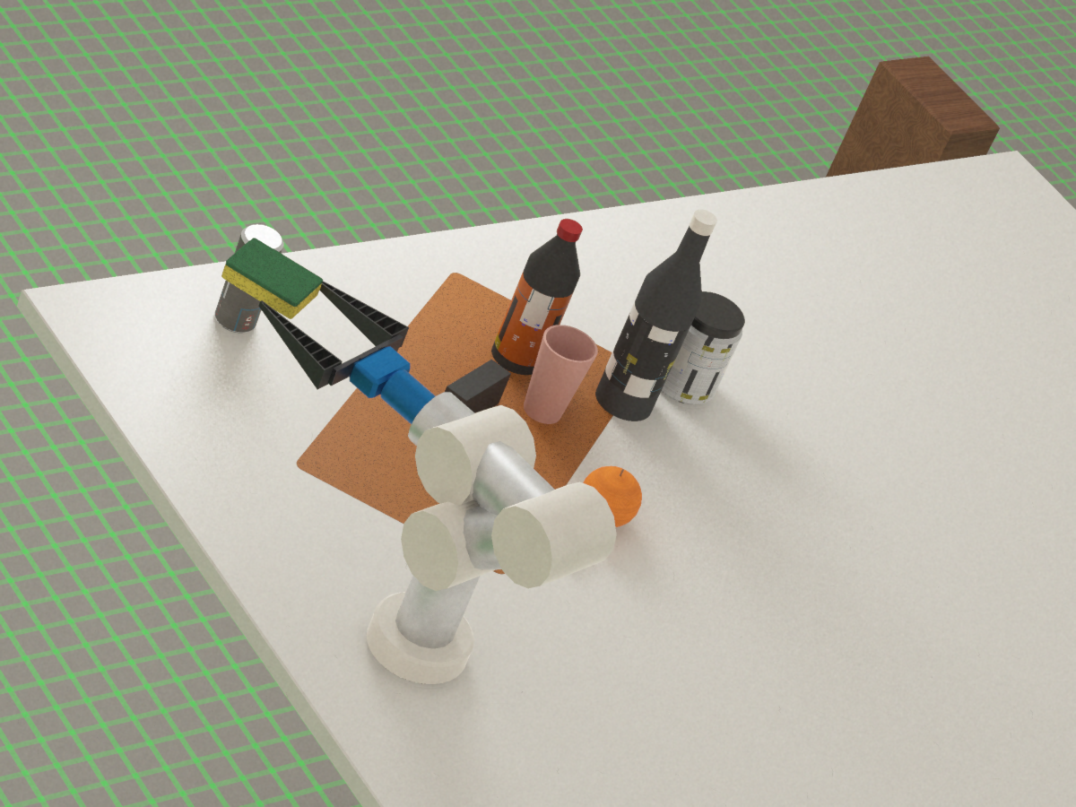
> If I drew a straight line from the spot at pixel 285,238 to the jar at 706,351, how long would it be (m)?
1.52 m
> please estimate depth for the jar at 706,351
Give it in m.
3.99 m
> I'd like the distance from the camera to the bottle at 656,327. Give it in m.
3.90 m
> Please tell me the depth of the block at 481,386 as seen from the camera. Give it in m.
3.86 m
